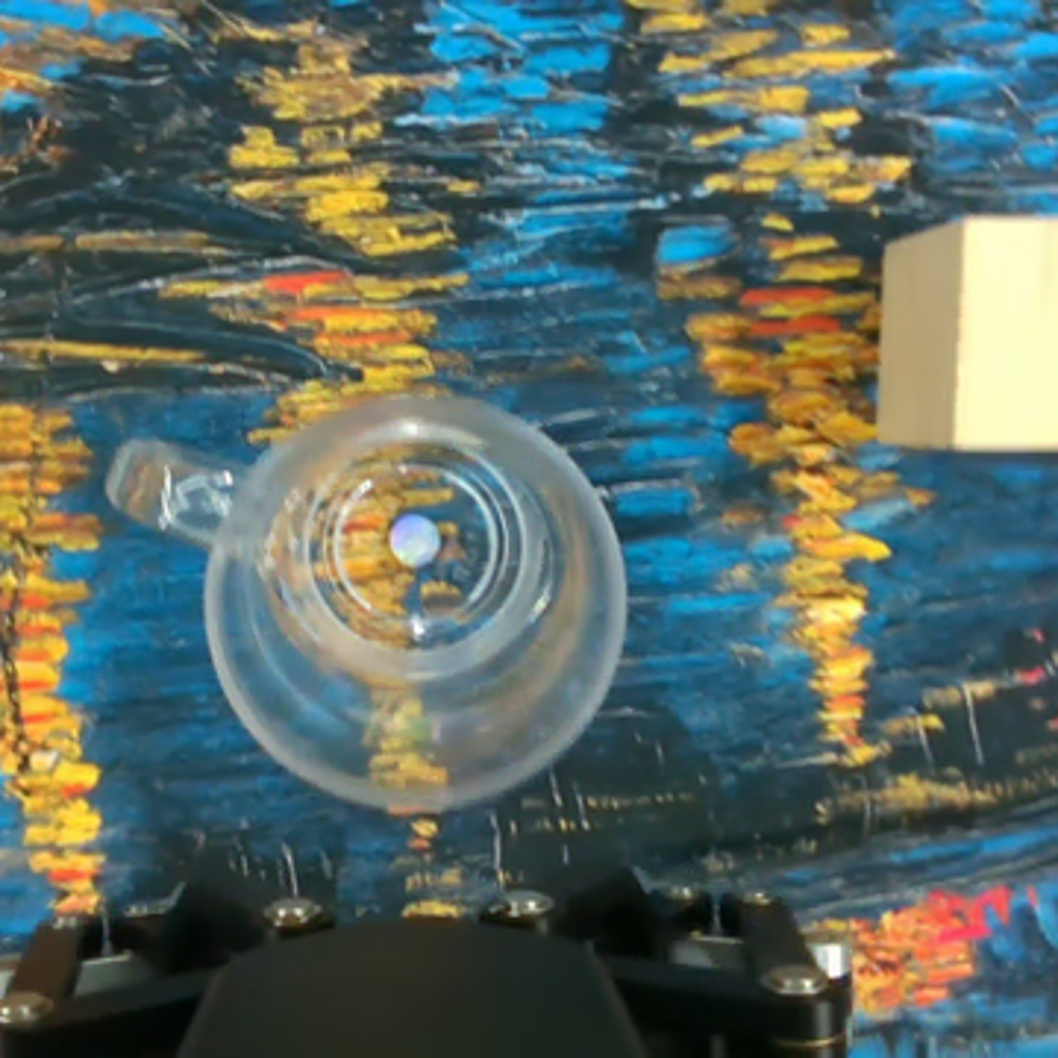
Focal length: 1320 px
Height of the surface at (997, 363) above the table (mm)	57
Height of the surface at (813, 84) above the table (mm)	0
